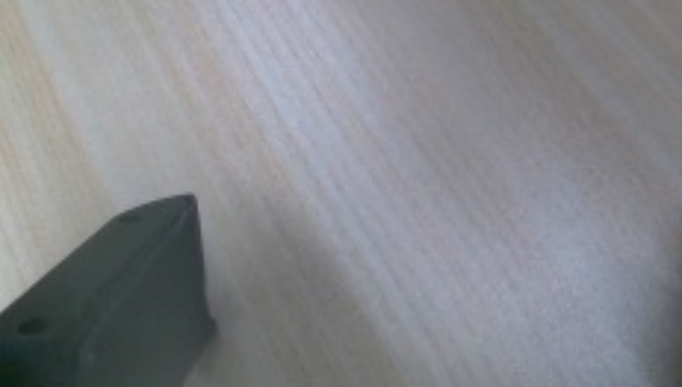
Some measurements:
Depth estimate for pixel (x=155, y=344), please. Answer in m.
Roughly 0.076 metres

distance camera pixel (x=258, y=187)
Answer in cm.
Roughly 11.1 centimetres

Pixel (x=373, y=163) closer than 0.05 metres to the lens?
No

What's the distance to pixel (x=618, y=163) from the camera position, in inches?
Roughly 4.1 inches

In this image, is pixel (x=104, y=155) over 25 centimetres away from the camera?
No

